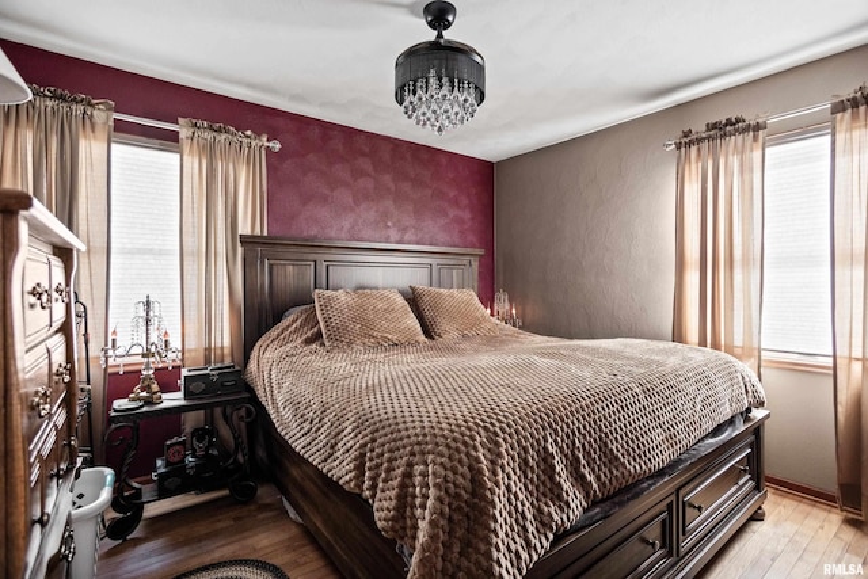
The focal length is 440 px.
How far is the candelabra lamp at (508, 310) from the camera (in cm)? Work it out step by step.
Edges: (499, 288), (514, 327)
Real size: about 39.1 cm
Apparent size = sqrt((514 - 499)^2 + (327 - 288)^2) = 42 px
Distance = focal length * real size / apparent size = 440 * 39.1 / 42 = 409.6 cm
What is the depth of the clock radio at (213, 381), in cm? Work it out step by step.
Edges: (181, 385), (243, 378)
Real size: about 34.0 cm
Apparent size = sqrt((243 - 181)^2 + (385 - 378)^2) = 62 px
Distance = focal length * real size / apparent size = 440 * 34.0 / 62 = 241.3 cm
